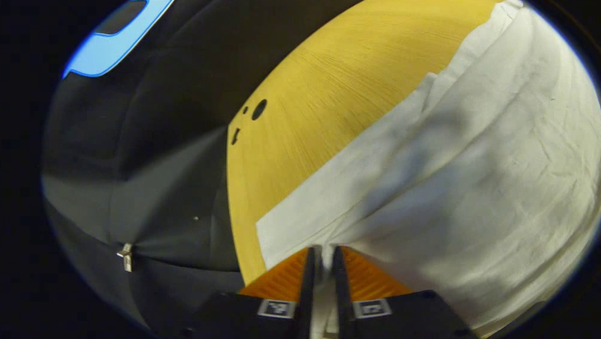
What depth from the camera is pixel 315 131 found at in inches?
8.46

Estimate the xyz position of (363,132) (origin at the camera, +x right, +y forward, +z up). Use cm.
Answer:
(5.5, 15.8, 3.7)

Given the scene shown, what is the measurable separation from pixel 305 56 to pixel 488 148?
39.3cm

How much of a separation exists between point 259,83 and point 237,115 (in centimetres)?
12.7

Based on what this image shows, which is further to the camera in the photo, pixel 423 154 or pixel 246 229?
pixel 246 229

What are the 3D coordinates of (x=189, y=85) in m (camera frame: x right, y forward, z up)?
(-0.267, 0.349, 0.216)

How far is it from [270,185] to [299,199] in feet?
0.214

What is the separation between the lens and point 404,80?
144 mm

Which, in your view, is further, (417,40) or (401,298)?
(417,40)

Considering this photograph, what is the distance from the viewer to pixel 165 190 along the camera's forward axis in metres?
0.491

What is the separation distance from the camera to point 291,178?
8.45 inches

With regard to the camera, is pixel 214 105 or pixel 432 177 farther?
pixel 214 105

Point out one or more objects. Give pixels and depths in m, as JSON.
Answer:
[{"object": "yellow wooden worktop", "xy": [331, 86], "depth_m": 0.230}, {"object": "white trousers", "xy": [480, 145], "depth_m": 0.074}]

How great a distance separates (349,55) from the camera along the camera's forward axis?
0.747ft

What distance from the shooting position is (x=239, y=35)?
0.293 metres

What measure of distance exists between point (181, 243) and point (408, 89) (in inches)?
26.28

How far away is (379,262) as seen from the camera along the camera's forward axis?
0.337 feet

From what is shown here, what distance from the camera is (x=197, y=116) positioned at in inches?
17.44
